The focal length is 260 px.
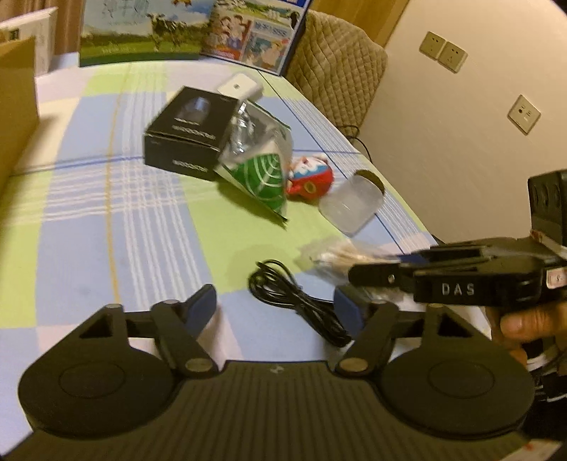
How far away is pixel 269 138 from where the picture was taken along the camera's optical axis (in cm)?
27.5

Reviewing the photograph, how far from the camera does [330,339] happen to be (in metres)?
0.191

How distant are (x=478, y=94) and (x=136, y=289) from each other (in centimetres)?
91.5

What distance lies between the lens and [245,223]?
24.6cm

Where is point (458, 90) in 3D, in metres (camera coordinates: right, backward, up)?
(0.565, -0.605, 0.417)

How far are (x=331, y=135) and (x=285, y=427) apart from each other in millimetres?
453

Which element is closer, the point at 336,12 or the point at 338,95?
the point at 336,12

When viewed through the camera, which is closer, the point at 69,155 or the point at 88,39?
the point at 69,155

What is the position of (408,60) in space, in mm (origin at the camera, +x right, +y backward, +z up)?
(463, -721, 579)

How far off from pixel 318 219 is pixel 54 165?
30.3 centimetres

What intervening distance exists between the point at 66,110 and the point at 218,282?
0.336m

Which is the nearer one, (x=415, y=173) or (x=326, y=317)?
(x=326, y=317)

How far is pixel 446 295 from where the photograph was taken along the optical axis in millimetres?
129

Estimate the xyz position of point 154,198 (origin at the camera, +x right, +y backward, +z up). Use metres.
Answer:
(-0.115, -0.229, 0.025)

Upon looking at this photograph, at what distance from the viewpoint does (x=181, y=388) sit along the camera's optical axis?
0.050m

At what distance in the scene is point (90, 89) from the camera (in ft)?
1.019

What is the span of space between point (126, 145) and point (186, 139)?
3.64 inches

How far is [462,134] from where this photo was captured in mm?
633

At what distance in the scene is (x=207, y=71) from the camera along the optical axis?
46.8cm

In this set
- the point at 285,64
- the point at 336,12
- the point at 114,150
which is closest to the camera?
the point at 114,150

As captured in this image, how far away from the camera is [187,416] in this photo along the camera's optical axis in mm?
42

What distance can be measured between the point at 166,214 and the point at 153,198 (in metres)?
0.023

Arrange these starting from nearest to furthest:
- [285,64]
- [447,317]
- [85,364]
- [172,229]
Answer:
[85,364] → [447,317] → [172,229] → [285,64]
